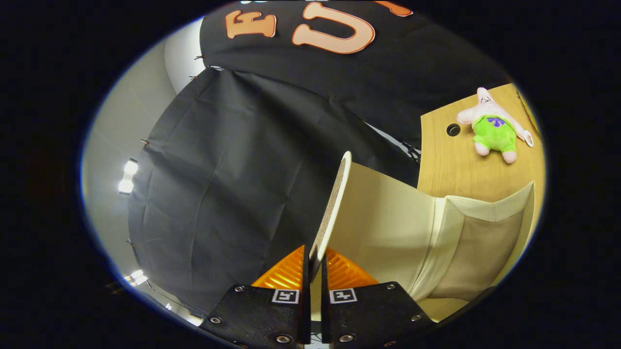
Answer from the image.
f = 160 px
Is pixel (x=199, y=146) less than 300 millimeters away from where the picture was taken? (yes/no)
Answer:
No.
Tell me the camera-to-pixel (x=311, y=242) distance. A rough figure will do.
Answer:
Approx. 712 millimeters.
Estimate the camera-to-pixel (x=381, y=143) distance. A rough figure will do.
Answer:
Approx. 855 millimeters.
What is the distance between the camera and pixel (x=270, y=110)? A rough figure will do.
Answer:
Approx. 745 millimeters.
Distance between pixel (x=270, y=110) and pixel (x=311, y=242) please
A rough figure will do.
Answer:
Approx. 797 millimeters.
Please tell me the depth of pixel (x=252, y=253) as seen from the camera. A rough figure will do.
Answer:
Approx. 653 millimeters.
